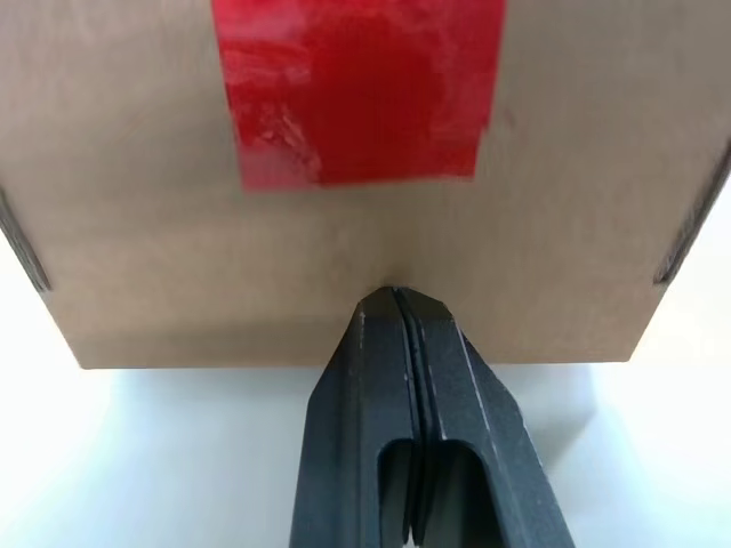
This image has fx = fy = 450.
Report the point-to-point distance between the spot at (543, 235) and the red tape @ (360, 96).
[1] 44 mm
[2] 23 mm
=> 1
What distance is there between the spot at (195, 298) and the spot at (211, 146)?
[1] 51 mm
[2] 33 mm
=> 2
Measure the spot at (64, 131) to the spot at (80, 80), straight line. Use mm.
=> 9 mm.
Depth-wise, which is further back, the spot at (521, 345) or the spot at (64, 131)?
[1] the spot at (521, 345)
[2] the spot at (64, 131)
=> 1
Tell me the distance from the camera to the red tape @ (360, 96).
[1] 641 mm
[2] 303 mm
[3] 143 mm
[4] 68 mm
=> 4
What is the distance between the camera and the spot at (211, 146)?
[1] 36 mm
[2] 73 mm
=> 2
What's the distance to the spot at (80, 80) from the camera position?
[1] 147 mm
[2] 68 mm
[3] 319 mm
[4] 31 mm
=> 2
